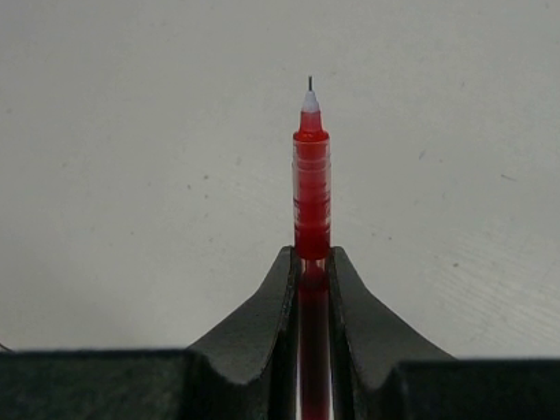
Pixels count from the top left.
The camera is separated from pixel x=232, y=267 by 41.1 cm.
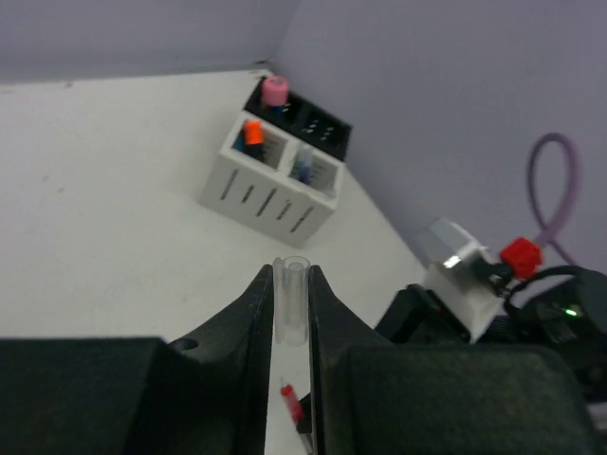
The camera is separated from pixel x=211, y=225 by 59.8 cm.
